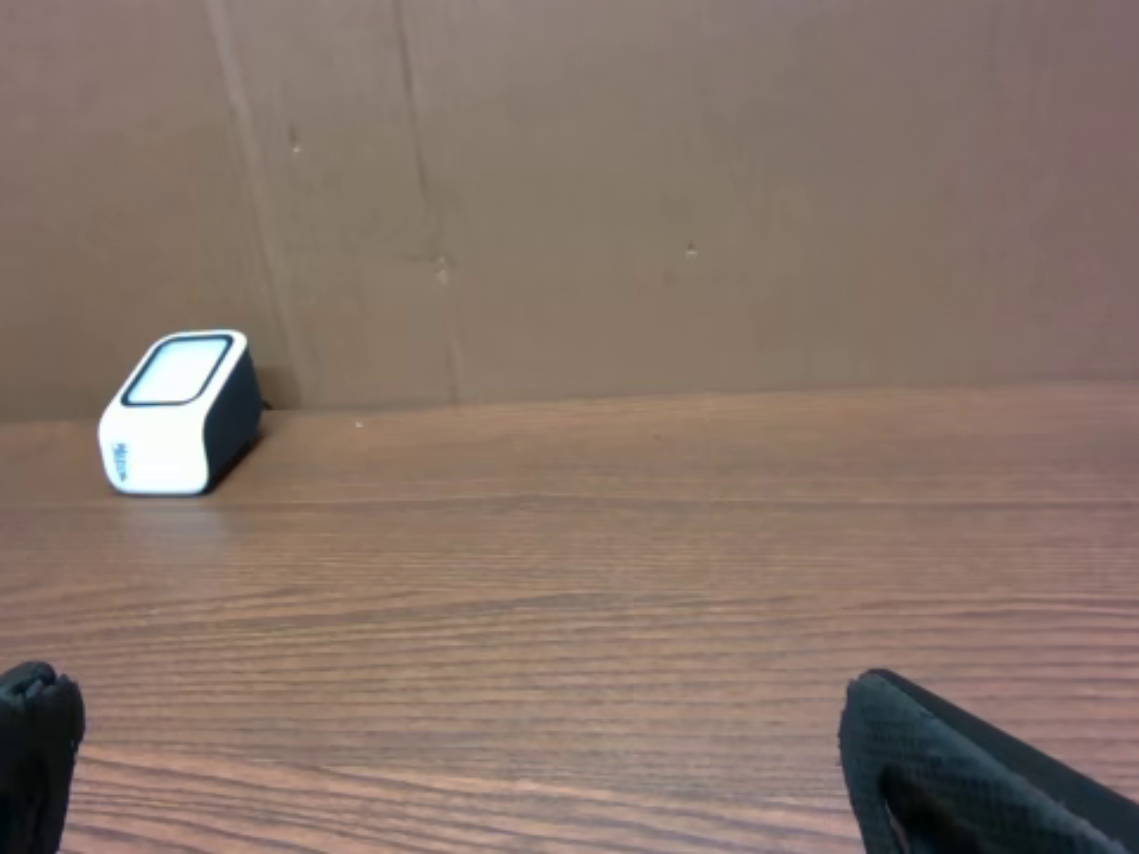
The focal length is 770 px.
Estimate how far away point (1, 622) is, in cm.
45.6
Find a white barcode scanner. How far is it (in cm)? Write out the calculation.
Position in the image: (179, 428)
Edges: (105, 412), (259, 412)
Apparent span = 259 - 105 = 154 px
Real span: about 11.5 cm
Distance = focal length * real span / apparent span = 770 * 11.5 / 154 = 57.5 cm
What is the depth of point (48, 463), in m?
0.669
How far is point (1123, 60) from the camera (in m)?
0.469
